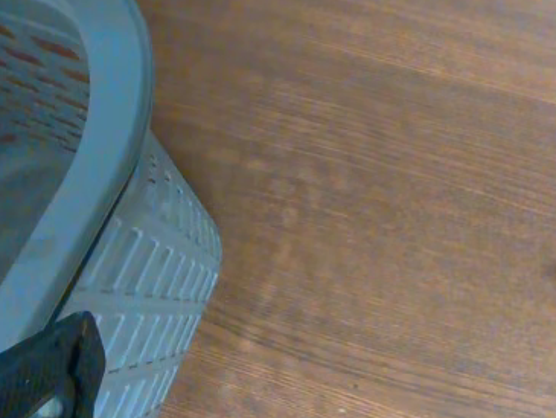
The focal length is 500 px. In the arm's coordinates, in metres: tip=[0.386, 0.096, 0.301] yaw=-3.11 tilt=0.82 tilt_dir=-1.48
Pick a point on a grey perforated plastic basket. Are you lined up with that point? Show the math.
Grey perforated plastic basket: at (17, 168)
Going straight down, the gripper lands at: (370, 347)
Error right in the picture: about -0.299 m
Error up in the picture: about 0.140 m
Picture right, in the arm's axes = (cos(yaw), sin(yaw)) = (cos(-3.11), sin(-3.11)) = (-1.000, -0.032)
Picture up, in the arm's axes = (-sin(yaw), cos(yaw)) = (0.032, -1.000)
Move = error right * picture right + error up * picture up = -0.299 * (-1.000, -0.032) + 0.140 * (0.032, -1.000) = (0.303, -0.130) m
Goal = tip + move = (0.386, 0.096) + (0.303, -0.130) = (0.689, -0.034) m
Distance to move = sqrt(0.303^2 + (-0.130)^2) = 0.330 m
Lined up (within 0.02 m)? 0.330 >= 0.02, so no
